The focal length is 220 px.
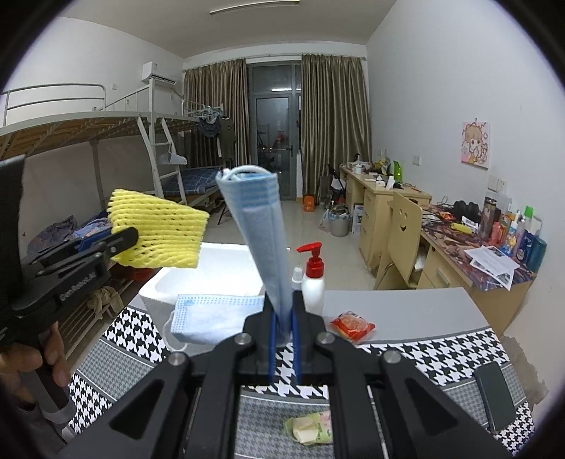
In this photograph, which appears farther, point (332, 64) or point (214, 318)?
point (332, 64)

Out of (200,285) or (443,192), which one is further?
(443,192)

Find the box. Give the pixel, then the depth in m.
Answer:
[208, 271], 0.402 m

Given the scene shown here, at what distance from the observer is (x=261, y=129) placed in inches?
138.36

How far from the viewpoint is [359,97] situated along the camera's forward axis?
2910mm

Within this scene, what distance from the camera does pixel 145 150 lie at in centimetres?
253.2

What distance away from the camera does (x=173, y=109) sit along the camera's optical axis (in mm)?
2979

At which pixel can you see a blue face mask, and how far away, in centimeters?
(257, 226), 8.2 centimeters

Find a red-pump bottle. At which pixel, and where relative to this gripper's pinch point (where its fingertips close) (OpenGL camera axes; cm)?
[314,279], offset (4.7, -2.1, -19.2)

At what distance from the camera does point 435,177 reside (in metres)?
1.458

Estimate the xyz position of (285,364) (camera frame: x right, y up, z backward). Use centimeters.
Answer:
(0.5, -21.5, -33.3)

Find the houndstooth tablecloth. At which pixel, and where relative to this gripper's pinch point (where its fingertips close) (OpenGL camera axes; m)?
(423,357), offset (0.270, -0.188, -0.177)

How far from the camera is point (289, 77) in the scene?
303.0cm

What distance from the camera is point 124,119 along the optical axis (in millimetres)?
1258

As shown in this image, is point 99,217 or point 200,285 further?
point 99,217

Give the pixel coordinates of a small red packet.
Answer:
(352, 327)

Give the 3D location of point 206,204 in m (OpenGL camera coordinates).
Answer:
(-1.164, 0.551, -3.147)

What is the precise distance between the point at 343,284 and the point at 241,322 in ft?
5.662

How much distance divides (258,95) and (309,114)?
101.3cm

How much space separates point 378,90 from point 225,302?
3606mm

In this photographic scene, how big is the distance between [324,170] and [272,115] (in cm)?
137.0

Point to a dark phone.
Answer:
(494,401)

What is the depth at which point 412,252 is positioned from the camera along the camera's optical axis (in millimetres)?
944
